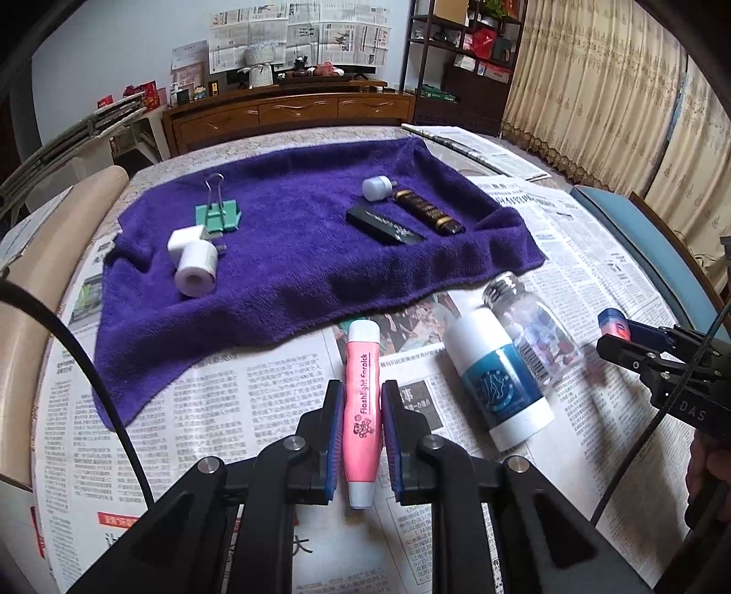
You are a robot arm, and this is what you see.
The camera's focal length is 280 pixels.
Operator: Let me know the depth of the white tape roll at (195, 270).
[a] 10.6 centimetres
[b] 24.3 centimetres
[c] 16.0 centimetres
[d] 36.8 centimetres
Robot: c
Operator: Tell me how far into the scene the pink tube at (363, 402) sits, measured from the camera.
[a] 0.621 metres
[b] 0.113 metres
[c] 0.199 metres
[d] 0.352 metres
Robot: b
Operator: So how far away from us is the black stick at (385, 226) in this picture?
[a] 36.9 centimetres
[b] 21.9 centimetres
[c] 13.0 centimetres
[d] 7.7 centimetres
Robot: b
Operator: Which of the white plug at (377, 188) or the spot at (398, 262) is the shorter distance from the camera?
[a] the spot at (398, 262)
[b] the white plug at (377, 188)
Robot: a
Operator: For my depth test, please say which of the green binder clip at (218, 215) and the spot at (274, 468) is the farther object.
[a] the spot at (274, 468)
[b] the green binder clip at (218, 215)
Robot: b
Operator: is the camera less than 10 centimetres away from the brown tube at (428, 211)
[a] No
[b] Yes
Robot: a
